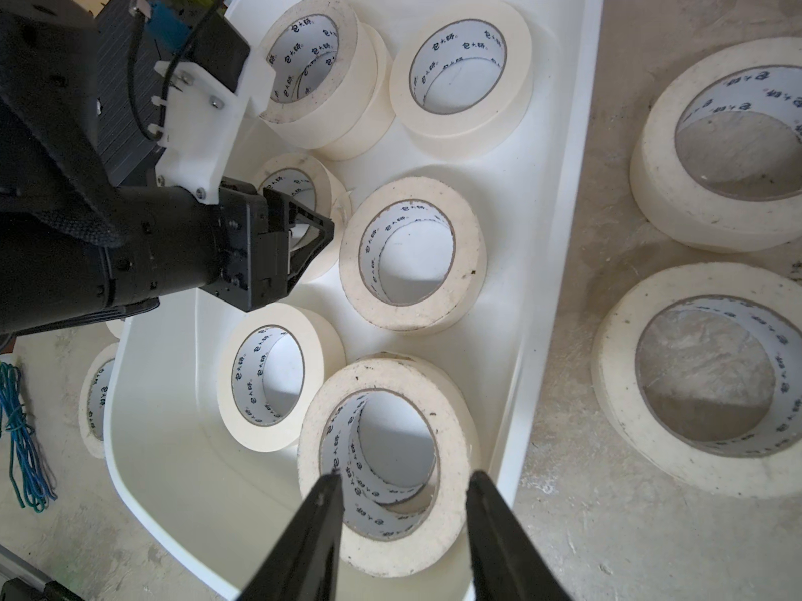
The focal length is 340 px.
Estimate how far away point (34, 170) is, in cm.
11.3
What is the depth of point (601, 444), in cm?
22.8
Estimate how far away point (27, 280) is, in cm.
12.9
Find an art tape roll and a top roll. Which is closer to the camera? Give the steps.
Art tape roll: at (714, 222), depth ≈ 19.6 cm
Top roll: at (477, 34), depth ≈ 28.6 cm
Comparison: 19.6 < 28.6
Answer: art tape roll
